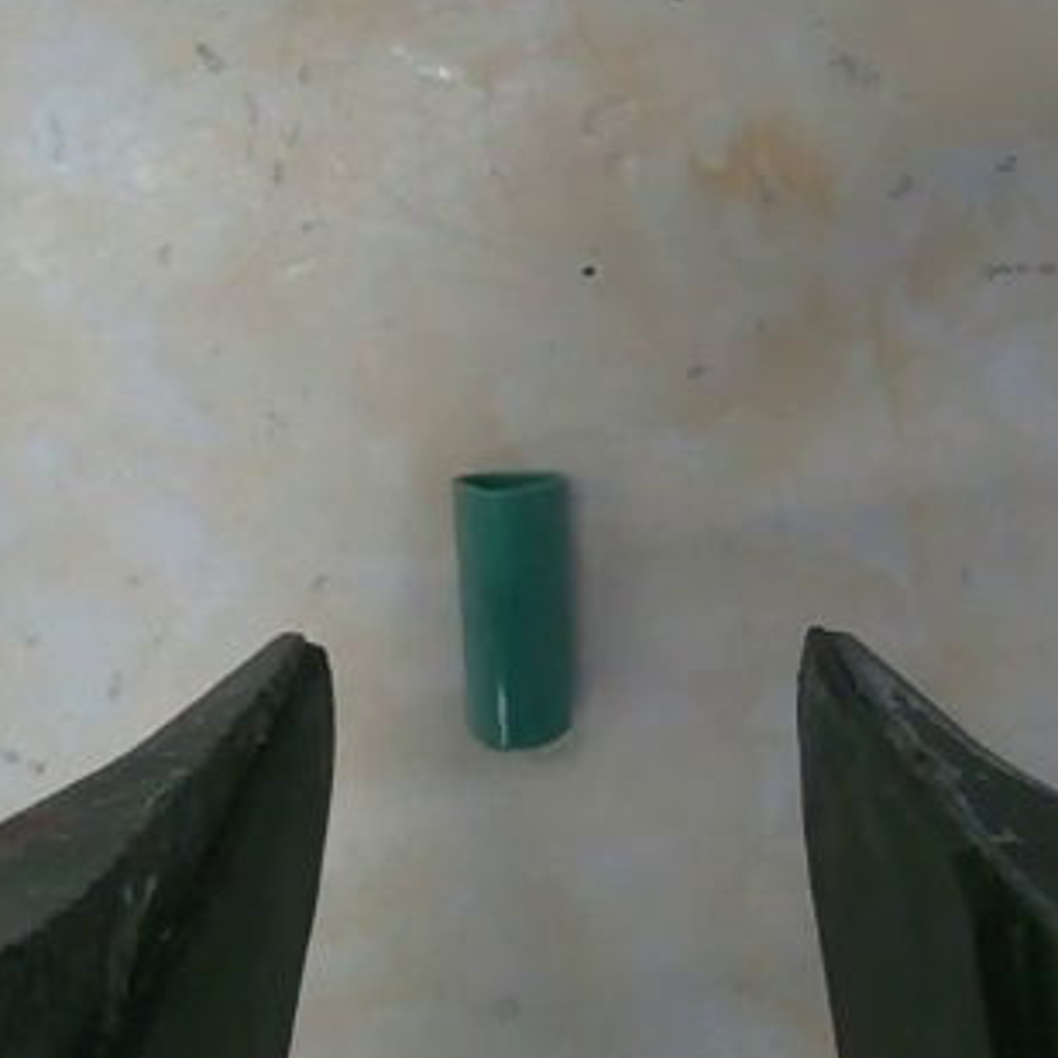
Q: What would the dark teal pen cap at (x=510, y=503) measure tip to tip? No need to be exact. Answer in a sentence.
A: The longest side of the dark teal pen cap at (x=510, y=503) is approximately 3 cm.
Q: what is distance of the dark teal pen cap at (x=510, y=503) to the camera
No need to be exact. Answer in a sentence.
A: Seen from the camera, the dark teal pen cap at (x=510, y=503) lies at a depth of 16 cm.
